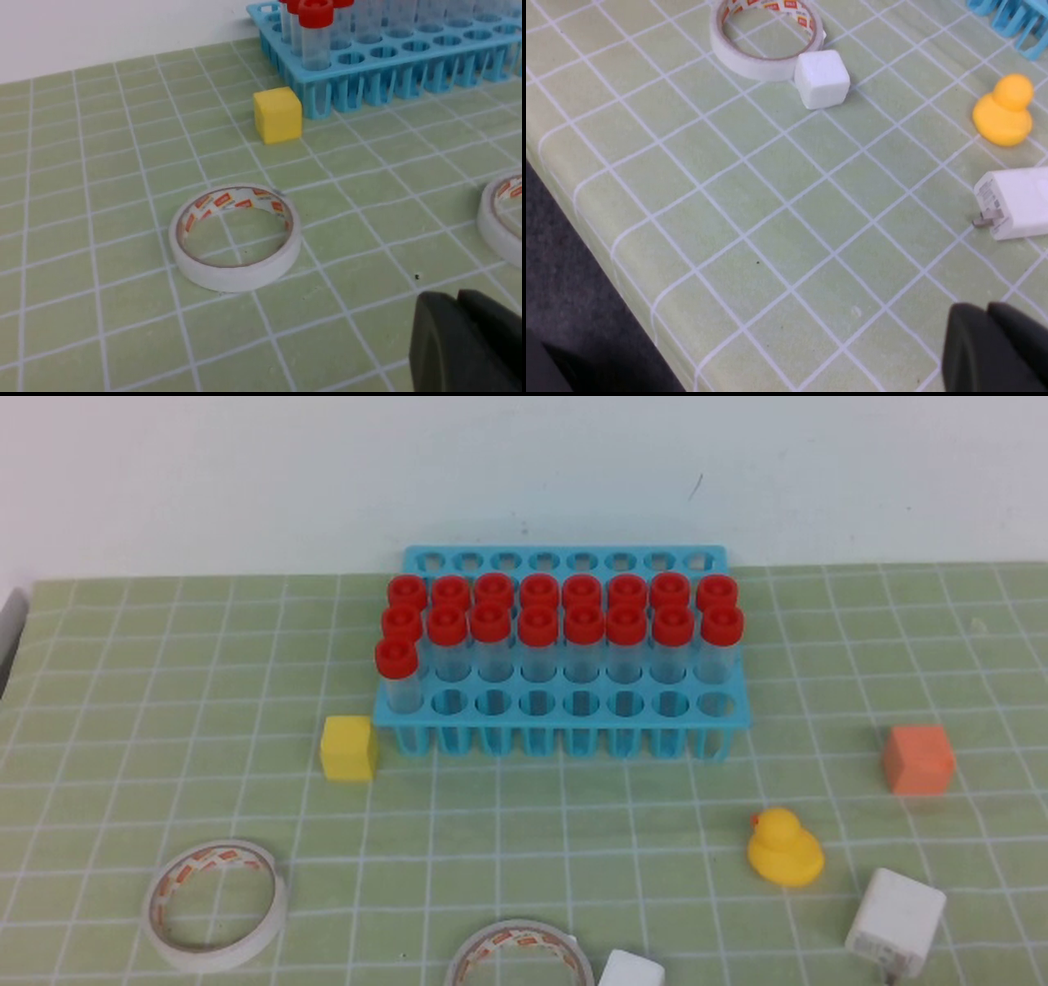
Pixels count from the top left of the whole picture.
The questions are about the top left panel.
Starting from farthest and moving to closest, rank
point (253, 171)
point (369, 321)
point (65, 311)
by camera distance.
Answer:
point (253, 171), point (65, 311), point (369, 321)

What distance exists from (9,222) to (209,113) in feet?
0.683

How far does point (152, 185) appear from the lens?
0.411 m

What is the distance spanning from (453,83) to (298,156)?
195mm

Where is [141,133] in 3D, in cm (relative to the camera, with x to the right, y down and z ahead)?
(-11.5, -6.4, 47.4)

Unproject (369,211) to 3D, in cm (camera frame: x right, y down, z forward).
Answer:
(7.8, 0.7, 36.6)

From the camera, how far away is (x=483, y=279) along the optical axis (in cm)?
31.0

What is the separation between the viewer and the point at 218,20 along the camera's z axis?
1.990 feet

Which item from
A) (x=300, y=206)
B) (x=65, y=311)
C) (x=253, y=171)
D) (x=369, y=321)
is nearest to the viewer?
(x=369, y=321)

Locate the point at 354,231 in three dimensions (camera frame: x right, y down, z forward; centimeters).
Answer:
(6.5, 2.2, 35.0)

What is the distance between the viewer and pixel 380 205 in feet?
1.212

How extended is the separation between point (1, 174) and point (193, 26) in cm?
28.8

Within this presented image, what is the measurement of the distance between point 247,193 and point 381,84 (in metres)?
0.192

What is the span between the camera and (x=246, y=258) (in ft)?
1.106

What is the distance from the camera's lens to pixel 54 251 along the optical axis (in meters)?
0.358

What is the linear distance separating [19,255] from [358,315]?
0.241 m

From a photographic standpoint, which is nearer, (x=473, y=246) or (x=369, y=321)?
(x=369, y=321)

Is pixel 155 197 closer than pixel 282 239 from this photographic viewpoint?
No

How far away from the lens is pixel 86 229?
374 millimetres

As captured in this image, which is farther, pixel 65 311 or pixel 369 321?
pixel 65 311

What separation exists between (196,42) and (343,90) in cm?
23.9

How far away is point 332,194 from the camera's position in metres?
0.383

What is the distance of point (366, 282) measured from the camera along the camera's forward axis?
1.031 ft
